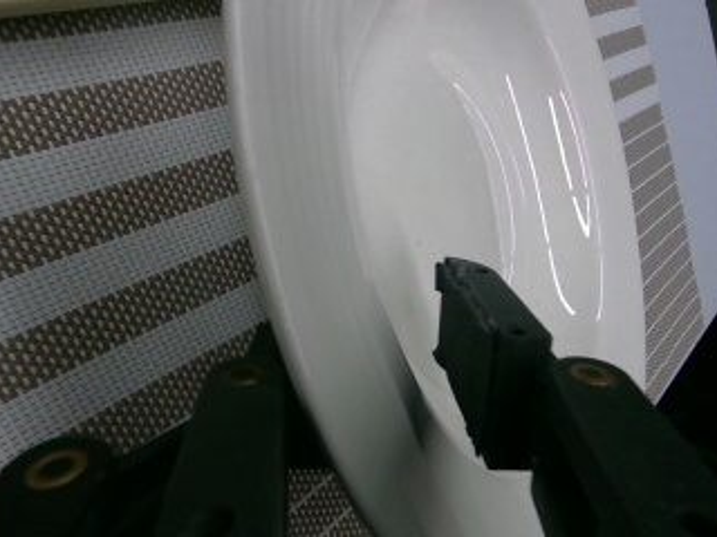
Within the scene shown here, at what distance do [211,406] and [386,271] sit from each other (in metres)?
0.07

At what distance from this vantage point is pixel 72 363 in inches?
3.96

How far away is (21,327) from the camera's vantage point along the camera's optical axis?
9.5cm

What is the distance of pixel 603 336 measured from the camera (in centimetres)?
17.9

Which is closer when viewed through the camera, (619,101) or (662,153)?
(619,101)

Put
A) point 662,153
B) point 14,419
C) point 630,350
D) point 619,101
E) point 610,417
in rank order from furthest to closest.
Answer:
1. point 662,153
2. point 619,101
3. point 630,350
4. point 14,419
5. point 610,417

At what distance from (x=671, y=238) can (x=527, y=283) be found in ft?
0.58

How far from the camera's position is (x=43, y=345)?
0.320ft

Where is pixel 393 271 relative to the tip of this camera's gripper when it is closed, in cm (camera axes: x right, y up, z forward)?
(0.3, 0.5, 1.7)

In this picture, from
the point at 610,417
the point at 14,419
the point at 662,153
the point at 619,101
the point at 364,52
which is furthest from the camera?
the point at 662,153

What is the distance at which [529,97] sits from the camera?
0.567ft

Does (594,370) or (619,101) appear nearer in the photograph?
(594,370)

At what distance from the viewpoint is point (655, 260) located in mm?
280

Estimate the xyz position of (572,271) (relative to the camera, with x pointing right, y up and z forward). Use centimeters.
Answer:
(7.9, -0.1, 18.1)

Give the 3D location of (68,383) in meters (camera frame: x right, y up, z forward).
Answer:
(-0.061, -0.024, 0.100)

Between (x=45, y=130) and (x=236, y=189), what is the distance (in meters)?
0.04

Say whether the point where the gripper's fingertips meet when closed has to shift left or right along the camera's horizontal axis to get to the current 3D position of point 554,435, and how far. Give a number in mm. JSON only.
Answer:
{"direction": "right", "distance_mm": 21}

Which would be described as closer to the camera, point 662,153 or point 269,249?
point 269,249

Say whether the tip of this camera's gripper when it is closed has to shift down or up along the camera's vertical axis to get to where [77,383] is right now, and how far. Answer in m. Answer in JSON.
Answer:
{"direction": "down", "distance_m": 0.018}

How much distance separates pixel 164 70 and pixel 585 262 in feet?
0.51

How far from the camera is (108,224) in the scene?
0.11 m

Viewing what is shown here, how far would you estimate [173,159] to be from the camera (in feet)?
0.38

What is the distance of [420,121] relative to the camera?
0.14 metres

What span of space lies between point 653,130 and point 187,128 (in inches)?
10.93

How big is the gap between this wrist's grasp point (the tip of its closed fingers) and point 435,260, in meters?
0.04

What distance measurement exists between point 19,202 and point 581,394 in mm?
108

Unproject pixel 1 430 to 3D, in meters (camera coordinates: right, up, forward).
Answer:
(-0.070, -0.032, 0.092)
